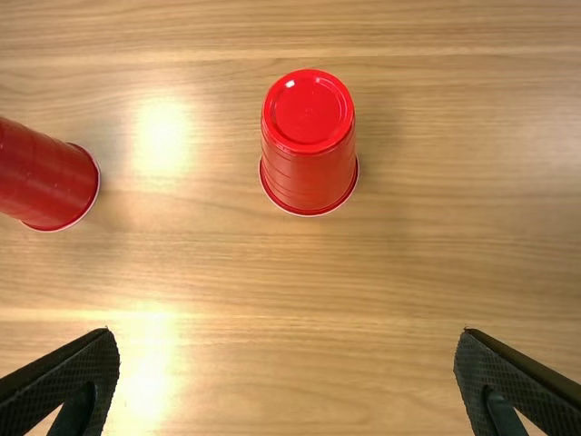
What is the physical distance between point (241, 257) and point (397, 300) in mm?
146

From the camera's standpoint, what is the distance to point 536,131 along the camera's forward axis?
33.3 centimetres

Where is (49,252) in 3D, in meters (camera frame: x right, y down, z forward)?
(-0.233, 0.033, 0.345)

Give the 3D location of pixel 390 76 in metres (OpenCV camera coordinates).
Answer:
(0.108, -0.145, 0.356)

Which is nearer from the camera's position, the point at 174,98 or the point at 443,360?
the point at 443,360

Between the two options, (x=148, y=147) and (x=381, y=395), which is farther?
(x=148, y=147)

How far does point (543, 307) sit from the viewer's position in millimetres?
302

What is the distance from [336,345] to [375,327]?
3.8cm

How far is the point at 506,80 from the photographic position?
34.6 cm

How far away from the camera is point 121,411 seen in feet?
1.018

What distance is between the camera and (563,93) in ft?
1.111

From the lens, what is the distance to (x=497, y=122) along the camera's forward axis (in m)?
0.338

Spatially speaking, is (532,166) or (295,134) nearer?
(295,134)

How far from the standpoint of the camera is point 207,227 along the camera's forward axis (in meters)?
0.338

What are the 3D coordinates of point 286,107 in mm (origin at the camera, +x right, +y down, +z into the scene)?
(1, -75, 236)

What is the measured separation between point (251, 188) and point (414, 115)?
175mm

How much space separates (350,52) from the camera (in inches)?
14.34

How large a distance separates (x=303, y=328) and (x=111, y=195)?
0.753 feet

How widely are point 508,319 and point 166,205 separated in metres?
0.329

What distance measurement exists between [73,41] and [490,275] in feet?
1.634

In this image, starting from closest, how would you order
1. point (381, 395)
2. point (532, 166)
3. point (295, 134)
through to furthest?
point (295, 134) < point (381, 395) < point (532, 166)

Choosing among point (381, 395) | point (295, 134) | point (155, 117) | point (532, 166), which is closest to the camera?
point (295, 134)

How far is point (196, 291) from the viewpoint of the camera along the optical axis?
1.072ft
